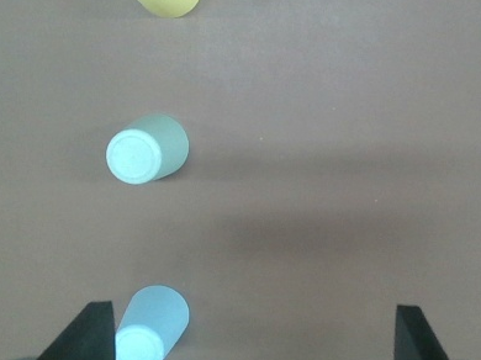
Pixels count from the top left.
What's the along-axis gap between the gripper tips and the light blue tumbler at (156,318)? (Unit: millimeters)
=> 343
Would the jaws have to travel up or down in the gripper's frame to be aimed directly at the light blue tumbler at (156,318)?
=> down
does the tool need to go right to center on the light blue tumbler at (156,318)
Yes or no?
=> no
